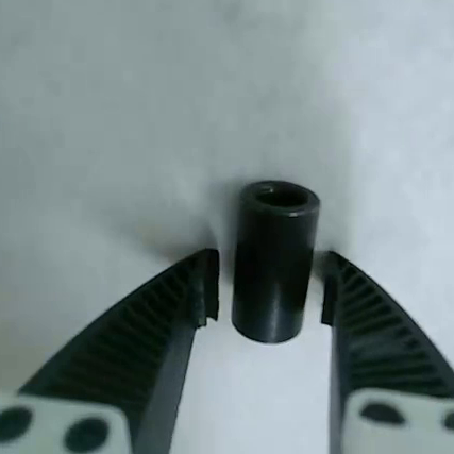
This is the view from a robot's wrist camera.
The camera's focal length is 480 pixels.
The actual length of the black sleeve located at (275, 263) is close to 4.4 cm.
The black sleeve located at (275, 263) has a width of 2.0 cm.
